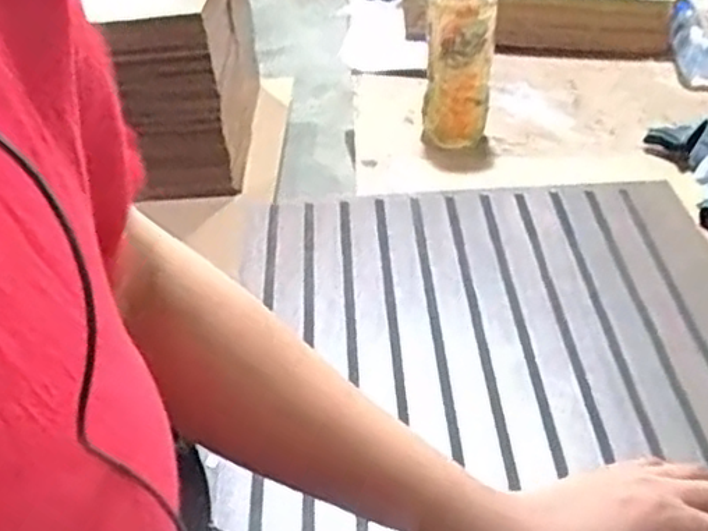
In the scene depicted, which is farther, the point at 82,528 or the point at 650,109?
the point at 650,109

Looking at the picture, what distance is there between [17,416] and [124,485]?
38mm

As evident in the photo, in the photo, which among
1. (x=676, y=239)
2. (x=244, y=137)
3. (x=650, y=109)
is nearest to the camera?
(x=676, y=239)

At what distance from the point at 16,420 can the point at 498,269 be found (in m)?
0.589

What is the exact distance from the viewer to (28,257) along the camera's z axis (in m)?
0.201

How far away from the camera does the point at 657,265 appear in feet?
2.416

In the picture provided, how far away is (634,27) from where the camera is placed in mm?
1152

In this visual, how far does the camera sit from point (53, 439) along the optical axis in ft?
0.641

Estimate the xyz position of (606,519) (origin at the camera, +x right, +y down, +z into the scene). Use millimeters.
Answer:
(134, 134, 452)

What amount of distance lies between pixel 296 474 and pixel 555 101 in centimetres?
75.9

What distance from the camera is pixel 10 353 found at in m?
0.190

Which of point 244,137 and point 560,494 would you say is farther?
point 244,137

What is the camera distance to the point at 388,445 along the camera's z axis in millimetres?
438

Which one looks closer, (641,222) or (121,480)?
(121,480)

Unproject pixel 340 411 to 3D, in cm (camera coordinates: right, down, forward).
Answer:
(-0.7, 7.4, 43.4)

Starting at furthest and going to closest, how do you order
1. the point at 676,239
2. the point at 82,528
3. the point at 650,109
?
the point at 650,109 → the point at 676,239 → the point at 82,528

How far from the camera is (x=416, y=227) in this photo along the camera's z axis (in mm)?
798

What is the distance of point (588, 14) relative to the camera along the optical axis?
1153 millimetres

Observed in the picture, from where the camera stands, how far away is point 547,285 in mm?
730

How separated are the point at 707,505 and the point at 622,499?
0.154 feet

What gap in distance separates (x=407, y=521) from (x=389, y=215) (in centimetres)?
40.4

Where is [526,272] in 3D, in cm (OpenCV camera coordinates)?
(14.6, 0.6, 73.3)

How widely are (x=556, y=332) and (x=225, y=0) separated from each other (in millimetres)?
2322
